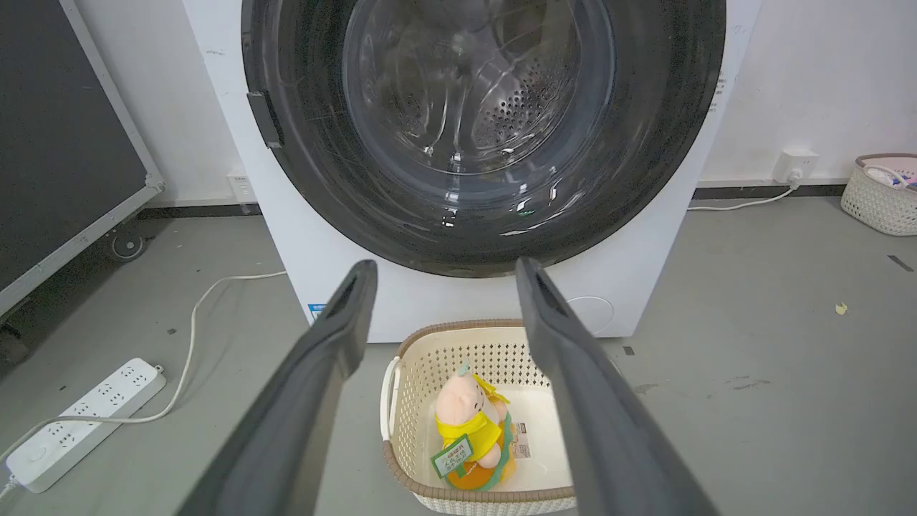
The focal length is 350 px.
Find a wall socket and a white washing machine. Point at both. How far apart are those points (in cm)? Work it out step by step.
Wall socket: at (797, 160), depth ≈ 96.5 cm
White washing machine: at (473, 133), depth ≈ 47.4 cm
Offset across the image ≈ 98.5 cm
Depth offset = 96.5 − 47.4 = 49.1 cm
Straight-line distance = √(offset across the image² + depth offset²) = √(98.5² + 49.1²) = 110.1 cm
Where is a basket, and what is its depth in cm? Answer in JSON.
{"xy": [488, 342], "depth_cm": 56.5}
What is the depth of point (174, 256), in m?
1.011
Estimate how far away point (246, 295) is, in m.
0.858
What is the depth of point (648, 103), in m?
0.365
